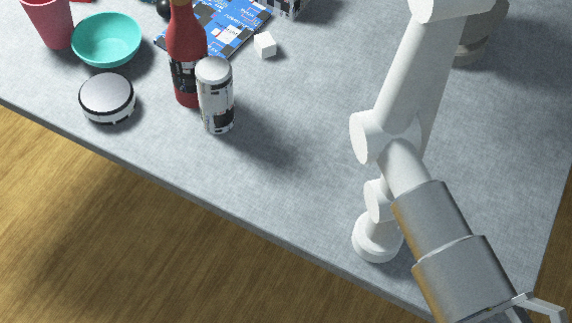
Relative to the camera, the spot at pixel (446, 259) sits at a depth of 21.4in.
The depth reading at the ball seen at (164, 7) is 41.7in.
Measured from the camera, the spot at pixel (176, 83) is 37.5in away.
